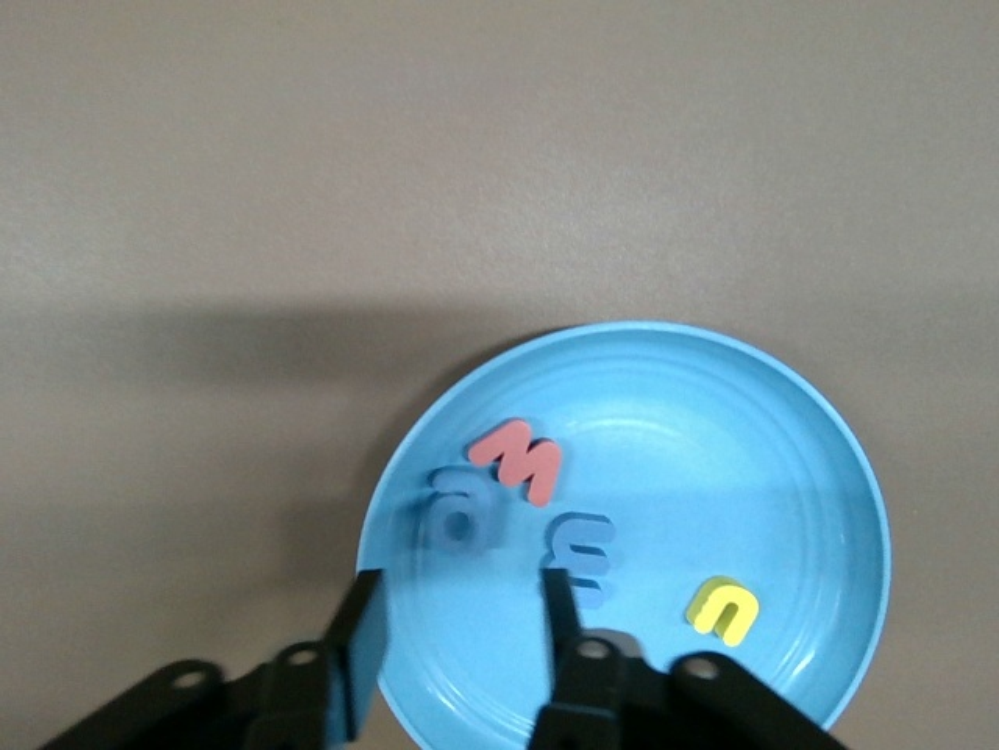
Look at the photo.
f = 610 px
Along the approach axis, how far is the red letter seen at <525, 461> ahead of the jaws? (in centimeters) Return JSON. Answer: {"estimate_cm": 6.6}
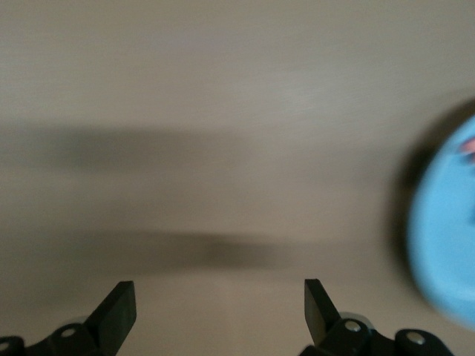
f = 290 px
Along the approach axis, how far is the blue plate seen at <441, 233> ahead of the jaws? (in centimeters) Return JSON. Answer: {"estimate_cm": 6.2}
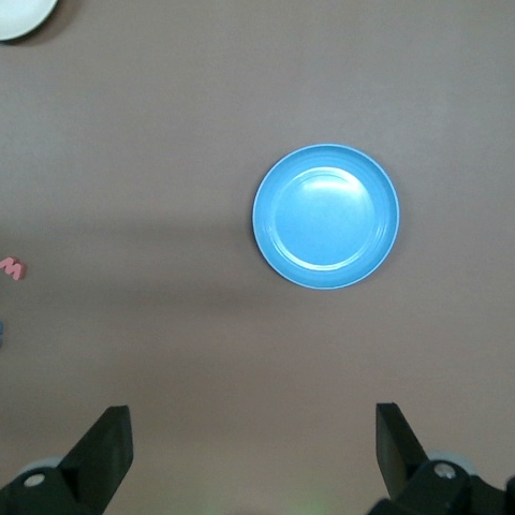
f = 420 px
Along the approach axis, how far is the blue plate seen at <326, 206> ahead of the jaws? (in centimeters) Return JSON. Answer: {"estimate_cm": 42.2}
